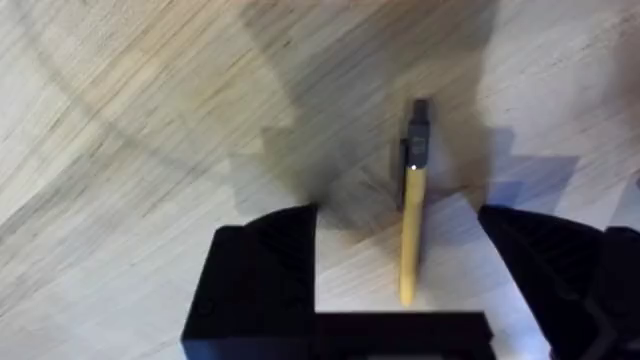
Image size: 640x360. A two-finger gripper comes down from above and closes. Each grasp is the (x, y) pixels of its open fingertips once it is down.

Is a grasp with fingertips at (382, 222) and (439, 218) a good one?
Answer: Yes

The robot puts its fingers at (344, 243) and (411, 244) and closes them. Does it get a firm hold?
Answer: No

